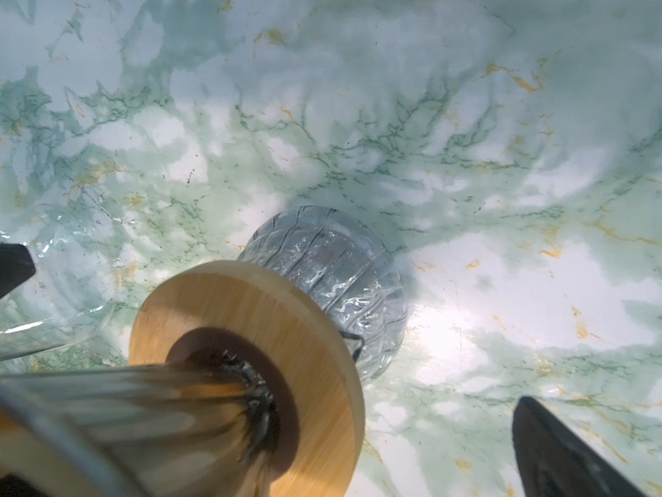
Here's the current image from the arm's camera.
Depth estimate for pixel x=560, y=210, please.
0.167 metres

Depth estimate for pixel x=112, y=338, please.
0.334 metres

Depth estimate for pixel x=148, y=154, please.
0.263 metres

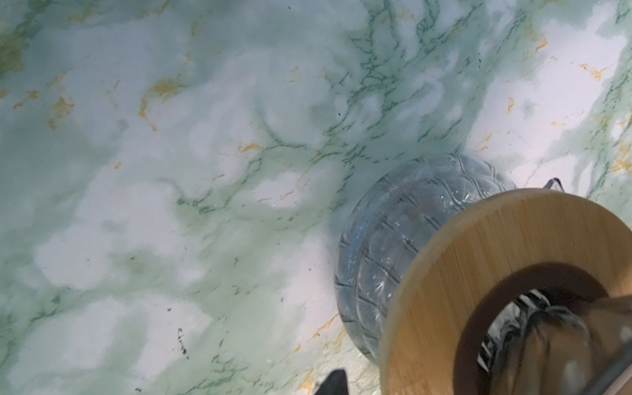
Depth estimate for pixel x=39, y=93, please.
0.212 metres

Depth estimate for pixel x=30, y=137, please.
0.215 metres

Depth estimate for pixel x=219, y=233, please.
0.222 metres

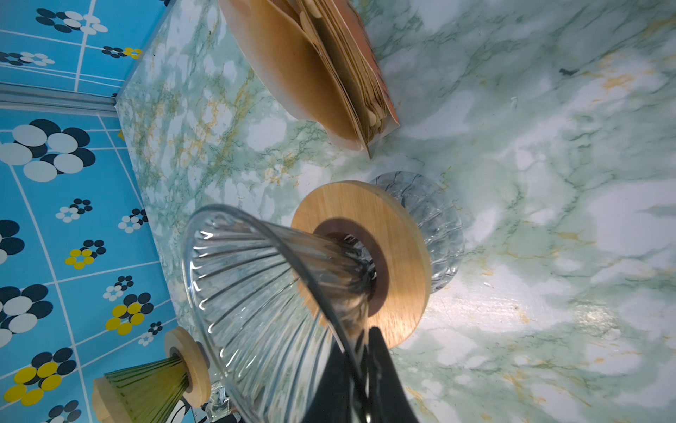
Depth estimate for pixel x=571, y=202, please.
0.165 metres

Depth estimate for pixel x=121, y=313, please.
0.625 metres

Depth estimate for pixel x=473, y=401, please.
0.231 metres

